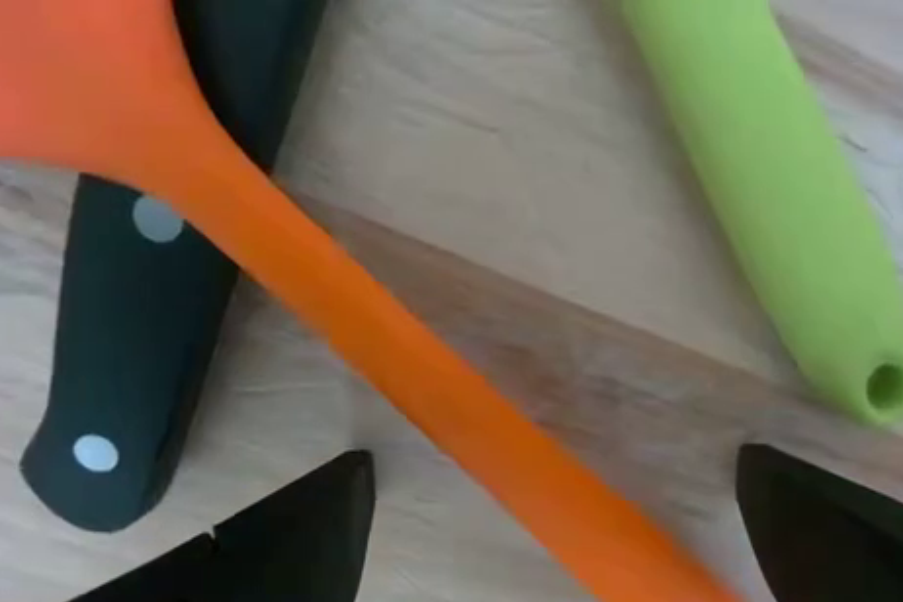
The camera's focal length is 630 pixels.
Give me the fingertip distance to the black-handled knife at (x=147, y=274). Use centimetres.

The fingertips are 6.9 centimetres from the black-handled knife at (x=147, y=274).

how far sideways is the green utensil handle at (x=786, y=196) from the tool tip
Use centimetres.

Just about 3.1 centimetres to the right.

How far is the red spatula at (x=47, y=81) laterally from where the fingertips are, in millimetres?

Around 59 millimetres to the left.

